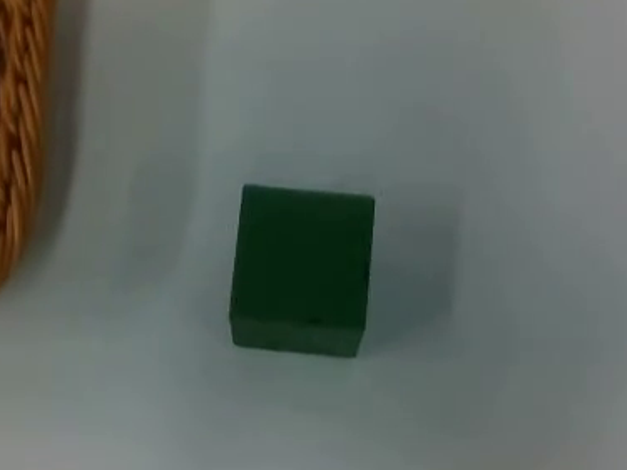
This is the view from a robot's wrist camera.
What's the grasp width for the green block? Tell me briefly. The green block is roughly 1.9 in across.
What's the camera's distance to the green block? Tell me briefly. The range from the camera to the green block is 14.2 in.
